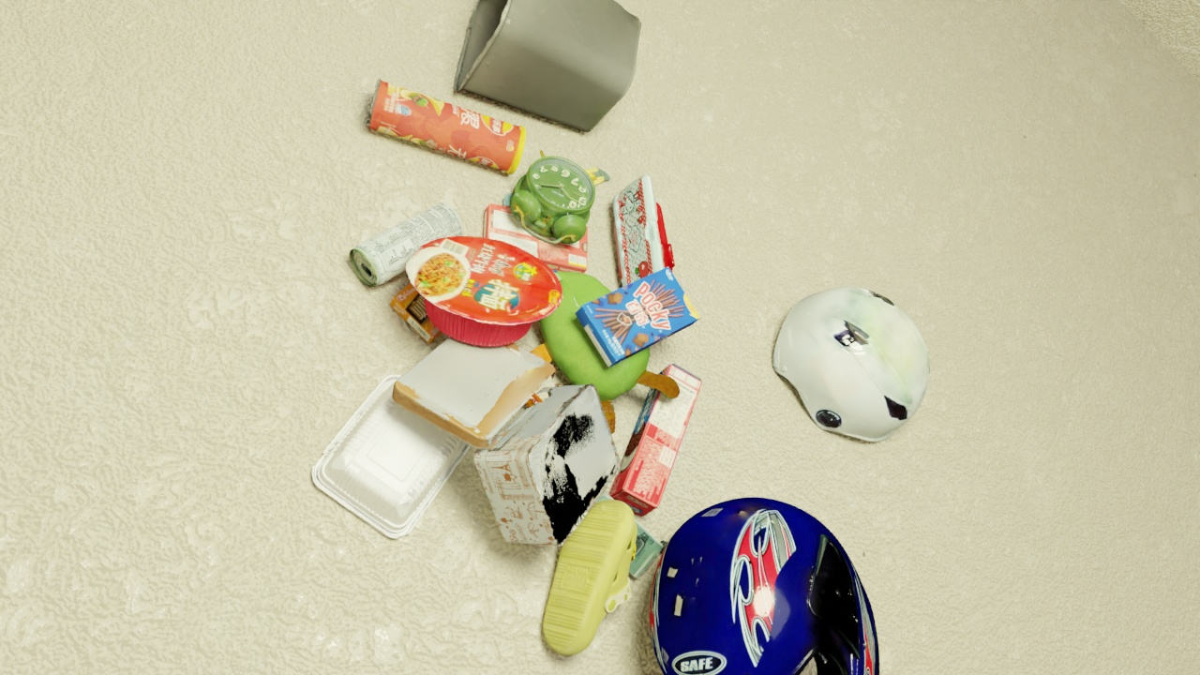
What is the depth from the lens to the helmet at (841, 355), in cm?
132.1
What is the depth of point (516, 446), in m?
0.951
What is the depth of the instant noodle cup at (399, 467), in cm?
101.6
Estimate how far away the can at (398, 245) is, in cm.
112.4
